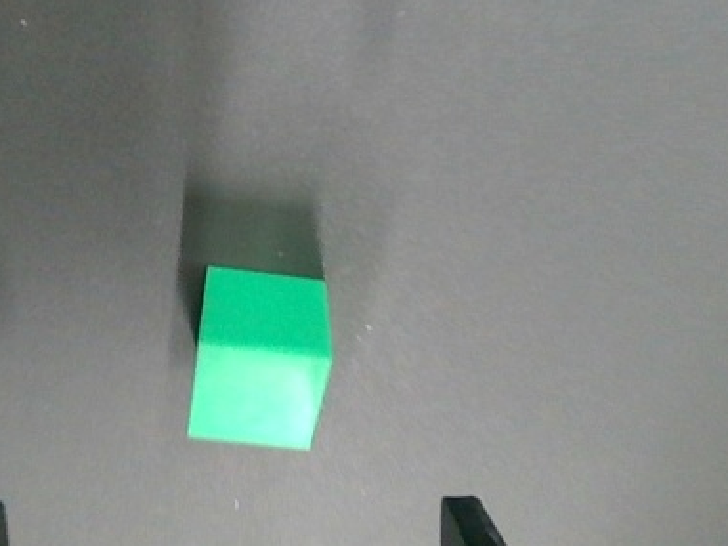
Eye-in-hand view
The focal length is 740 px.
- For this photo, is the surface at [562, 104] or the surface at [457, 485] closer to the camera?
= surface at [562, 104]
